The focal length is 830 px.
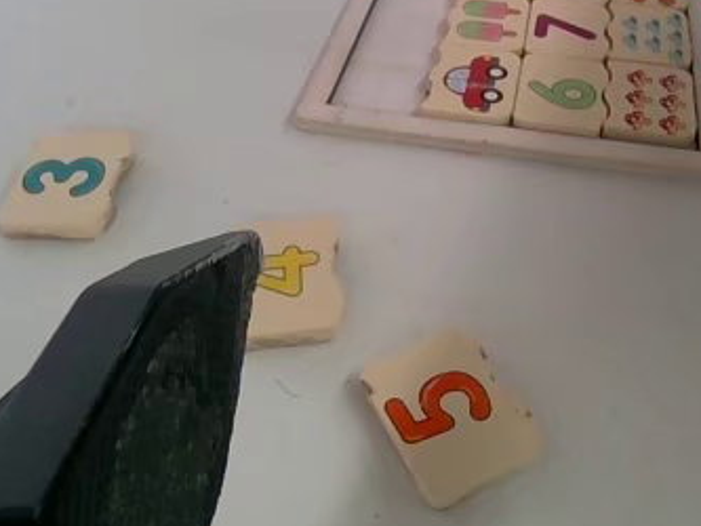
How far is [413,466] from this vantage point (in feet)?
0.559

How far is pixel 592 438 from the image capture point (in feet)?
0.580

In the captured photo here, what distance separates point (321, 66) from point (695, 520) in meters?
0.174

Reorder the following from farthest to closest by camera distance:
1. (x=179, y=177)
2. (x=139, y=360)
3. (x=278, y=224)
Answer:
(x=179, y=177), (x=278, y=224), (x=139, y=360)

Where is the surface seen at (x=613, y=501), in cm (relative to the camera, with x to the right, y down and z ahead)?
(5.3, 4.8, 16.7)

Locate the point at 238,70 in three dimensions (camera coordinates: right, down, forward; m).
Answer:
(-0.036, -0.063, 0.271)

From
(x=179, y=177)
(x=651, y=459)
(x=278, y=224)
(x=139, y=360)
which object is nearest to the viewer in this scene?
(x=139, y=360)

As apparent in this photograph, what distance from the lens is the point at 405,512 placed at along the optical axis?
0.557 ft

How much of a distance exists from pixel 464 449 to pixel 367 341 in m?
0.038

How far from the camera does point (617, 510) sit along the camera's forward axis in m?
0.166

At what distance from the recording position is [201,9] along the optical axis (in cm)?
29.7

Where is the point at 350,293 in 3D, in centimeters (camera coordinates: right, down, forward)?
(0.1, 0.7, 20.8)

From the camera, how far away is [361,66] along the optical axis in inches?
10.49

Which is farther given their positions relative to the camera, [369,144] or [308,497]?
[369,144]

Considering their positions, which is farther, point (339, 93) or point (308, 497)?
point (339, 93)

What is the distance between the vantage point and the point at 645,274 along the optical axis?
0.672 ft

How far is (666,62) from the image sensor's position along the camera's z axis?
25.7 centimetres

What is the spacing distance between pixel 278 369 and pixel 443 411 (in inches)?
1.58

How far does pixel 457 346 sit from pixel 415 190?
0.191 feet

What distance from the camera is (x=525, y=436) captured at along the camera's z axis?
0.566 ft

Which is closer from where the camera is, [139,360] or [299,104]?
[139,360]

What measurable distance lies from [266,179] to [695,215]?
12.0 centimetres

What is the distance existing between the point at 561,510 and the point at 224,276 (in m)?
0.107
